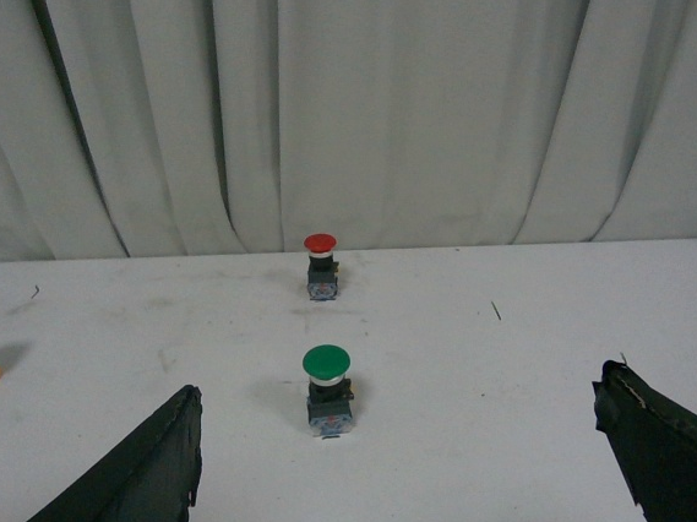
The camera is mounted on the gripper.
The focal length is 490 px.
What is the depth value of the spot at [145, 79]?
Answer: 56.9 centimeters.
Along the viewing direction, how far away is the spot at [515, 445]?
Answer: 40.4 centimeters.
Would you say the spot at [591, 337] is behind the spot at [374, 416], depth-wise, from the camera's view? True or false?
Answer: True.
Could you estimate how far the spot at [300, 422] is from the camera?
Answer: 43.1 centimeters.
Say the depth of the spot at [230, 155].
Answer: 60.8 centimeters.
